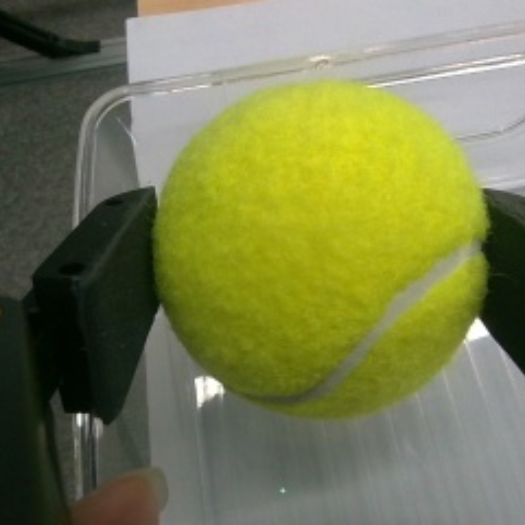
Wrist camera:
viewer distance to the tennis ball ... 8.1 centimeters.
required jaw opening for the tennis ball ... 6.5 centimeters.
